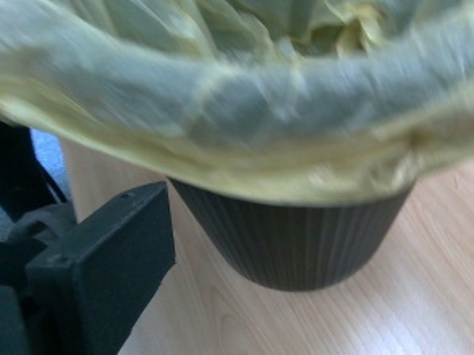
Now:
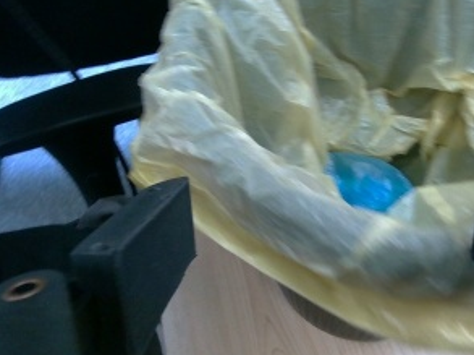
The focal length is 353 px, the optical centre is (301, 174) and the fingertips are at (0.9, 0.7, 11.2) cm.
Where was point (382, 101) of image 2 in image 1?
[289, 47]
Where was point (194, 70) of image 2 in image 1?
out of view
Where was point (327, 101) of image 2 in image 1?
[234, 54]
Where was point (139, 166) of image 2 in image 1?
out of view
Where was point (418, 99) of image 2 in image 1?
[324, 42]
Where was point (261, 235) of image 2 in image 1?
[115, 117]
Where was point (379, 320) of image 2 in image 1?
[254, 187]
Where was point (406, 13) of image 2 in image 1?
out of view
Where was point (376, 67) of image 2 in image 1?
[275, 13]
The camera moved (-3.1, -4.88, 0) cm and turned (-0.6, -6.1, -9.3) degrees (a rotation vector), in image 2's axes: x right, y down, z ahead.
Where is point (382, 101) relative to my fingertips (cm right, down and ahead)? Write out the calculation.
Match in image 1: (289, 47)
Lens distortion: small
With the camera's turn undone = (289, 47) rotated by (0.6, 6.1, 9.3) degrees = (348, 45)
Disparity in y = 45 - 101 = -56 px
Pixels from centre = 45 - 174 = -129 px
Depth = (focal length * move down - pixels from centre * move ahead) / disparity = (353 * (-4.88) - (-129) * 0) / (-56) = (-1722.64 - 0) / (-56) = -1722.64 / (-56) = 30.8 cm
Right of the camera = (x - centre x) * depth / focal length = (382 - 301) * 30.8 / 353 = 7.1 cm
Down from the camera = (y - centre y) * depth / focal length = (101 - 174) * 30.8 / 353 = -6.4 cm
From the fingertips = (right, down, depth) - fingertips = (7.1, -6.4, 30.8) - (0.9, 0.7, 11.2) = (6.2, -7.1, 19.6) cm
Would closing now pinch that exact spot? no
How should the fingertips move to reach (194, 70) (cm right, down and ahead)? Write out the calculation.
Match in image 1: out of view, so can't triangulate
Depth by eye ~ 16.1 cm
Right of the camera = (x - centre x) * depth / focal length = (194 - 301) * 16.1 / 353 = -4.9 cm
Down from the camera = (y - centre y) * depth / focal length = (70 - 174) * 16.1 / 353 = -4.7 cm
From the fingertips = (right, down, depth) - fingertips = (-4.9, -4.7, 16.1) - (0.9, 0.7, 11.2) = (-5.8, -5.4, 4.9) cm
Would closing now pinch that exact spot? no
